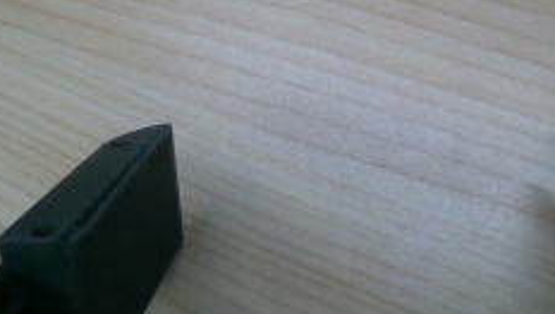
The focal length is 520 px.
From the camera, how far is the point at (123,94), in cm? Roughly 12.2 centimeters.
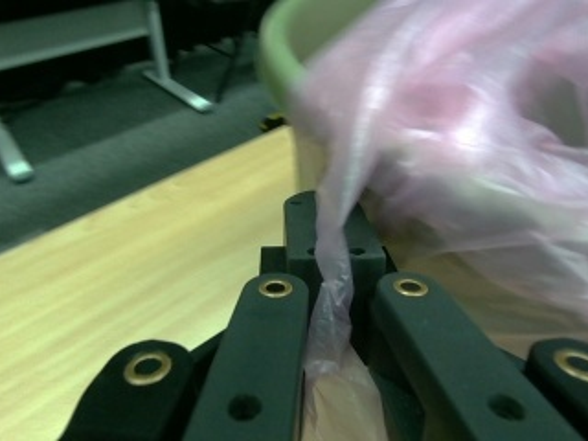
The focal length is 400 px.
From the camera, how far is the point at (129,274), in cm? Roughly 29.9 centimeters.
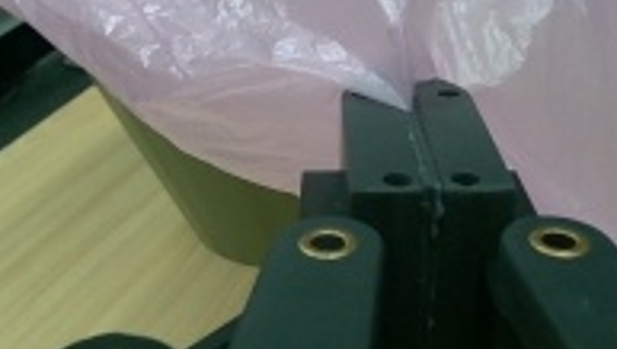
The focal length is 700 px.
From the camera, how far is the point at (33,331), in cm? Roughly 39.2 centimeters.
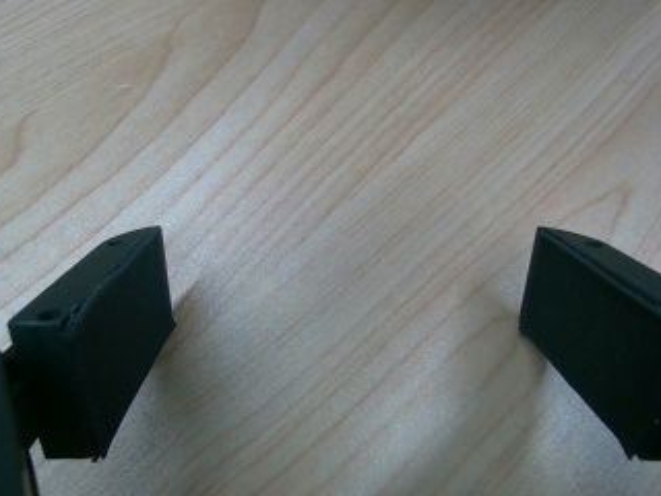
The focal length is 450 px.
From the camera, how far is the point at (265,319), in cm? Roughly 10.2 centimeters.
